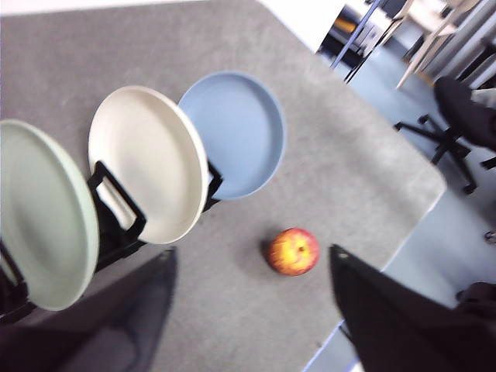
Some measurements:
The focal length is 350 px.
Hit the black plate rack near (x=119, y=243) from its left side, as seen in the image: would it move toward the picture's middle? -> yes
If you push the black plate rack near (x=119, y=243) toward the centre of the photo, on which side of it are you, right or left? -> left
